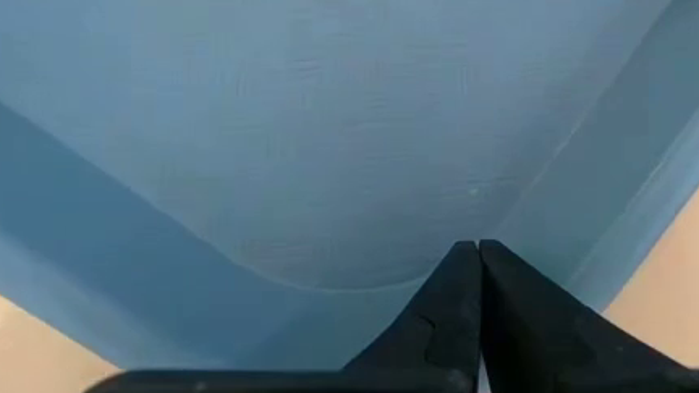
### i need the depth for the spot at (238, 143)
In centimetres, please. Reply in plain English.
The spot at (238, 143) sits about 11.8 cm away.

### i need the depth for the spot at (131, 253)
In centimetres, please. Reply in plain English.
The spot at (131, 253) sits about 11.6 cm away.

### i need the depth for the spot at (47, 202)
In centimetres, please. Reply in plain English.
The spot at (47, 202) sits about 11.4 cm away.

